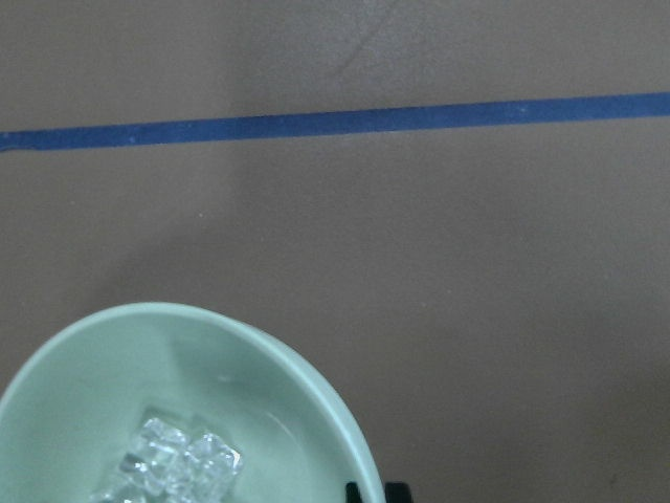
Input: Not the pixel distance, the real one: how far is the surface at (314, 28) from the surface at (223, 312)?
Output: ~129 mm
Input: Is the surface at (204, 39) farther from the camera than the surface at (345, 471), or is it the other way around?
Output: It's the surface at (204, 39).
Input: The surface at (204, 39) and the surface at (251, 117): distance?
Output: My estimate is 43 mm.
